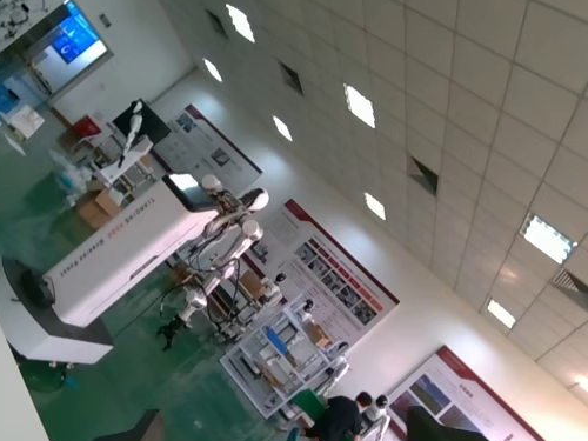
farther from lens, pixel <398, 312> or pixel <467, 205>	Pixel <398, 312>
range pixel <94, 47> to pixel <71, 332>	5.2 m
range offset pixel <94, 47> behind pixel <456, 47>	2.7 m
pixel <71, 332> distance to camera	2.0 m
closer to viewer pixel <21, 216> vs pixel <302, 109>	Pixel <21, 216>
true distance pixel <398, 312> to pixel <467, 205>	2.0 m
